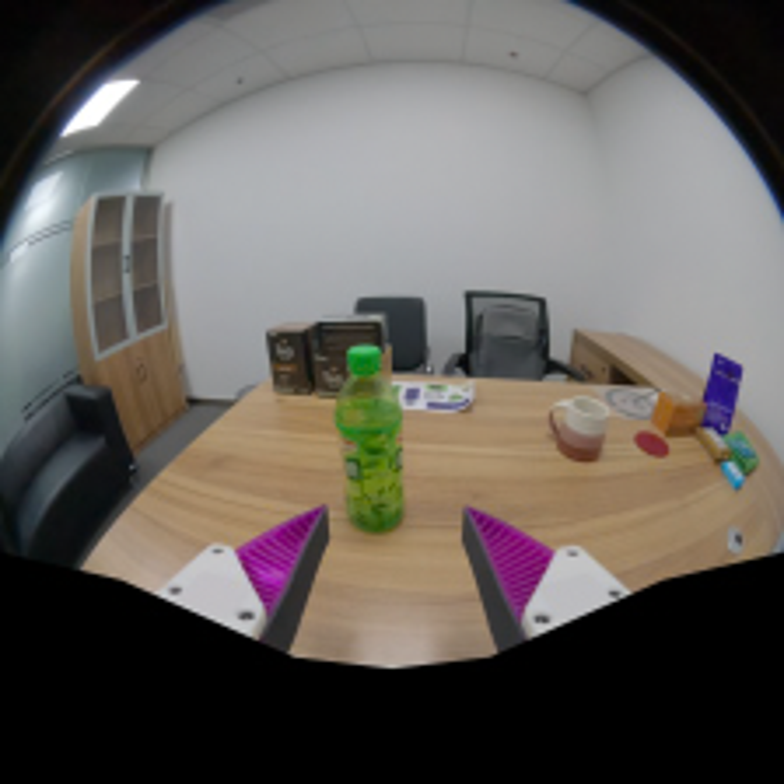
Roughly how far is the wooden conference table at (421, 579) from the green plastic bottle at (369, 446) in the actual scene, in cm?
It comes to 14.5 centimetres.
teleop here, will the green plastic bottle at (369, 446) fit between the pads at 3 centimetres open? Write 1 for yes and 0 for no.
0
